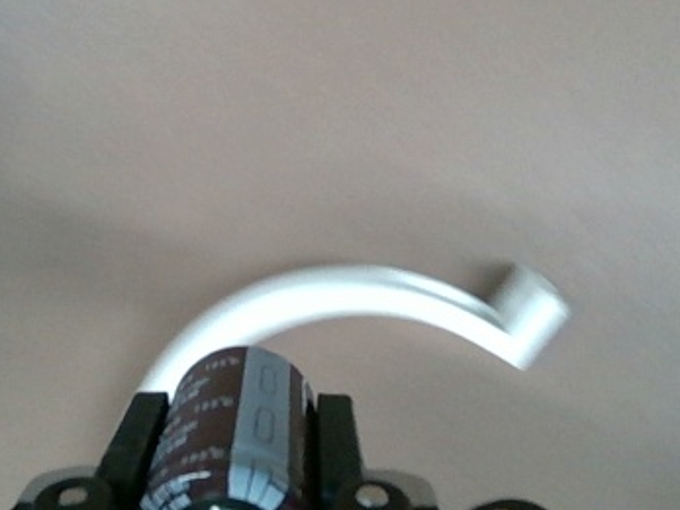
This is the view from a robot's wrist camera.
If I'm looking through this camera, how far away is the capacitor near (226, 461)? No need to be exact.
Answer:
~12cm
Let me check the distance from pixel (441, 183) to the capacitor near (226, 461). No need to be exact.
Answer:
~15cm
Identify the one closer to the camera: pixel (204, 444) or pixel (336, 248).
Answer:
pixel (204, 444)
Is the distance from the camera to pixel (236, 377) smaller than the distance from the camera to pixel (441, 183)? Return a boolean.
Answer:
true
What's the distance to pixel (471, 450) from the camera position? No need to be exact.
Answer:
~27cm
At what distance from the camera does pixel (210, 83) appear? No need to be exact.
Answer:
~24cm
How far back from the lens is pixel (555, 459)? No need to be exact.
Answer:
~27cm
